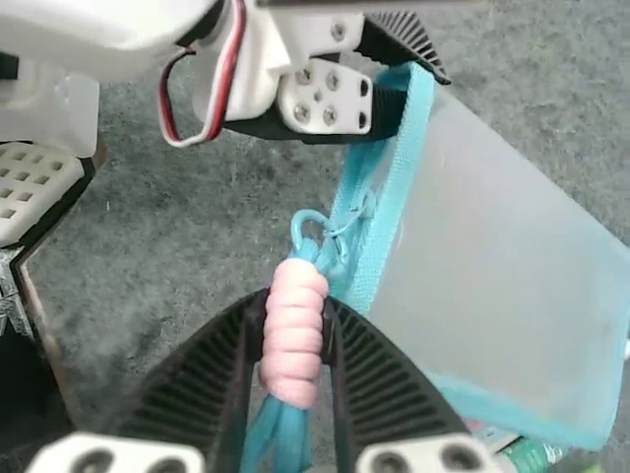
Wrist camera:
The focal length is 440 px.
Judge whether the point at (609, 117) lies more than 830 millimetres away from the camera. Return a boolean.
False

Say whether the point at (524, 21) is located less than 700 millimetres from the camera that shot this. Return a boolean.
True

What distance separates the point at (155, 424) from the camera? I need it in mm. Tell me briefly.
80 millimetres from the camera.

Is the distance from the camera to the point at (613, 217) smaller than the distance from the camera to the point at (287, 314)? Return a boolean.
False

